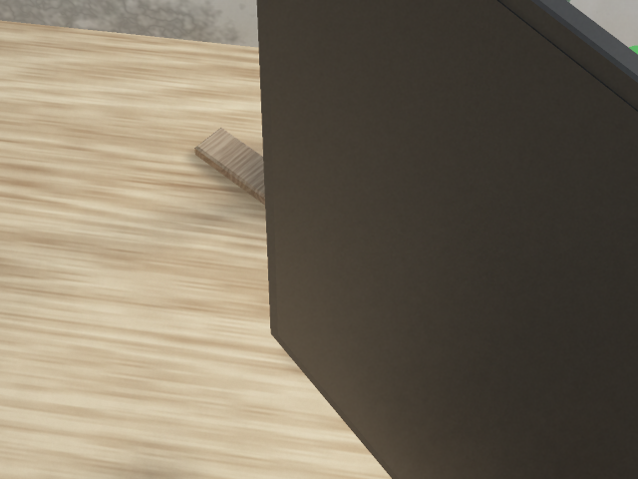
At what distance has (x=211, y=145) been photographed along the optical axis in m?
0.835

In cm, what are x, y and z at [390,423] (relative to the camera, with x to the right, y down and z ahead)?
(3.8, 9.7, 56.1)

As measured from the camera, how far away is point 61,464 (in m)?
0.685

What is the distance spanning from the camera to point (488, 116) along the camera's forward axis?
0.345m

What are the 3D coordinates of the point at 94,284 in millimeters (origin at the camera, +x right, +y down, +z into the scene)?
(-164, 33, 769)

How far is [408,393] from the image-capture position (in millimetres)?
520

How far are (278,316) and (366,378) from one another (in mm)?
91

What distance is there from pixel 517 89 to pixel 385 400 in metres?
0.261

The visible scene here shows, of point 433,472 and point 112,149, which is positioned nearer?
point 433,472

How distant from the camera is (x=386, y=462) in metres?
0.597

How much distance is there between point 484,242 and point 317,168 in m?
0.114

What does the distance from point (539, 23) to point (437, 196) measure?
10.8 cm

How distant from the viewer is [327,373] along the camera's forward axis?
606 mm

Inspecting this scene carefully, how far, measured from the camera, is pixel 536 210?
0.349 metres

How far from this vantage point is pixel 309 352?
61.4 centimetres

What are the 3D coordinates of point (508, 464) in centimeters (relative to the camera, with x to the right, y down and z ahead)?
(8.3, 9.8, 46.4)

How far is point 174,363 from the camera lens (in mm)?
731

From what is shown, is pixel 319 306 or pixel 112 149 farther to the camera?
pixel 112 149

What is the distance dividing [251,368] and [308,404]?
4.8cm

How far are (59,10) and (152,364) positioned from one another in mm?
508
